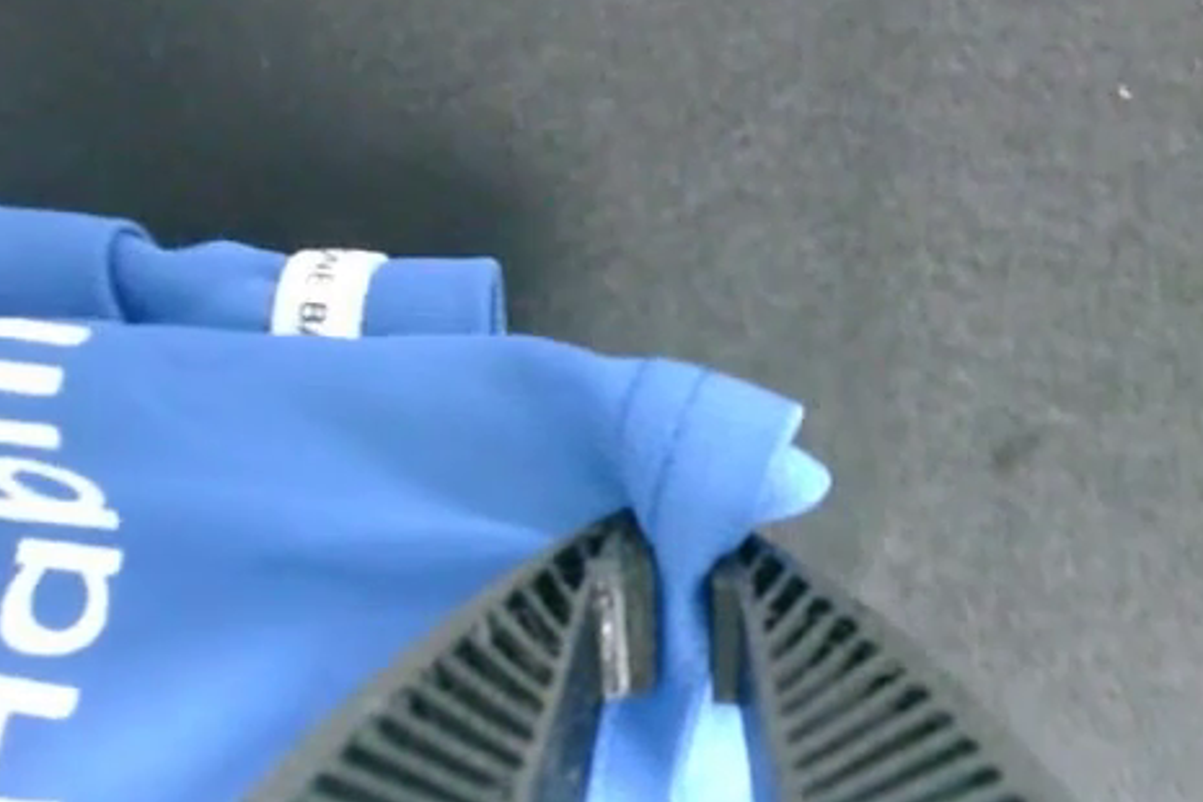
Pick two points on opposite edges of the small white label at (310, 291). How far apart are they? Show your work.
True span: about 1.2 cm
Endpoints: (277, 290), (365, 294)
Span in pixels = sqrt((365 - 277)^2 + (294 - 290)^2) = 88 px
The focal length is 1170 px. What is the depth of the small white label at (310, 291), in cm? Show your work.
Depth = focal length * true span / span in pixels = 1170 * 1.2 / 88 = 16.0 cm
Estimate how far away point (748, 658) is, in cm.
11.0
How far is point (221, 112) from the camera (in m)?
0.176
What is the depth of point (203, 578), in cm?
14.5
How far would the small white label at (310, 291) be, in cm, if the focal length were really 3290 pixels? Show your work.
Depth = focal length * true span / span in pixels = 3290 * 1.2 / 88 = 44.9 cm
